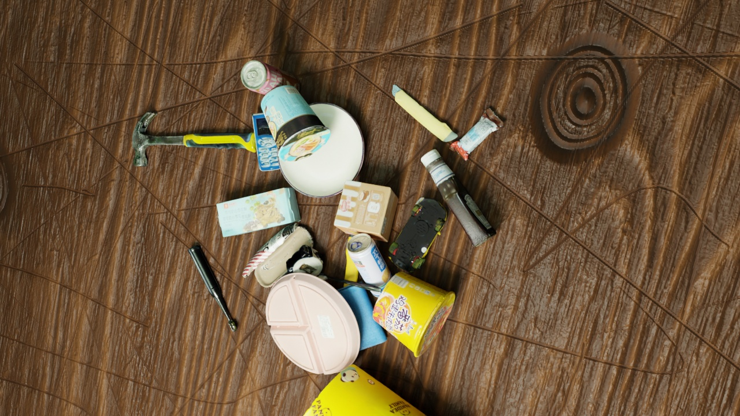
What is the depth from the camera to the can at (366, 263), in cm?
101.7
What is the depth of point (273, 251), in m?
1.080
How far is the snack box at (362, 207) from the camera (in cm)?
103.0
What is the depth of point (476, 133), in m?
0.979
